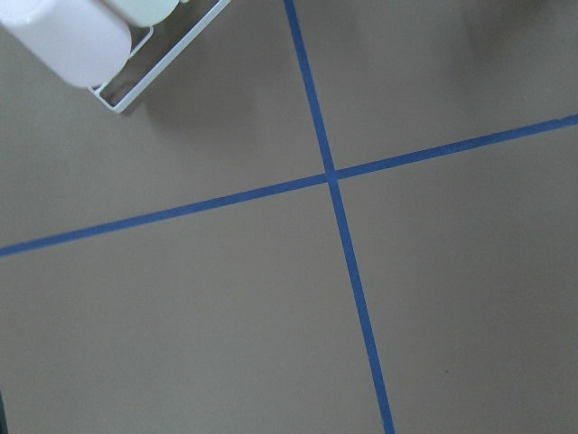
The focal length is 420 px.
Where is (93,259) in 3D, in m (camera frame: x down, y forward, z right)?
(0.042, 0.448, -0.209)

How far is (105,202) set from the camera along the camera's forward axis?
449mm

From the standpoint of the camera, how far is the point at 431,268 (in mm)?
422

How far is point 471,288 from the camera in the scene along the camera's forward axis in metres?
0.418

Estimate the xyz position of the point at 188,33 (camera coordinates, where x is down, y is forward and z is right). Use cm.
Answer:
(-19.2, 43.4, -10.5)

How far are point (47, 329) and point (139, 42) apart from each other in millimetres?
321

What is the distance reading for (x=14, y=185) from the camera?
45.7 centimetres

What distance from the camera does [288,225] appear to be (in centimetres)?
43.3

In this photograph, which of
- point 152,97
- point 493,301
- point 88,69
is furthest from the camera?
point 152,97

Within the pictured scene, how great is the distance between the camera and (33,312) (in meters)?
0.451

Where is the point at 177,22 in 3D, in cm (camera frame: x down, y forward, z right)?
(-20.9, 44.5, -11.9)

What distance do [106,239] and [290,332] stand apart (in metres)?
0.218

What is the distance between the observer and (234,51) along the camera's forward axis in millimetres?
444

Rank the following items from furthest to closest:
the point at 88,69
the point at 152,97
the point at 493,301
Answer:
the point at 152,97 → the point at 493,301 → the point at 88,69

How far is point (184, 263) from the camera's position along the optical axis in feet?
1.444

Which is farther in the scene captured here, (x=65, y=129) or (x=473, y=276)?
(x=65, y=129)

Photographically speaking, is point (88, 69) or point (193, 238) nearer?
point (88, 69)

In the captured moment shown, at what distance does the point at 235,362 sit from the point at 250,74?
30.0cm

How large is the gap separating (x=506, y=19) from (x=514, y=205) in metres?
0.189

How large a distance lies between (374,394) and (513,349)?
0.144 metres

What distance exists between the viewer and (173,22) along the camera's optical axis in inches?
17.52

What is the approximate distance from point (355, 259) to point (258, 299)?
0.107 metres

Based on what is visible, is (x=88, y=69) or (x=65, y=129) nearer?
(x=88, y=69)
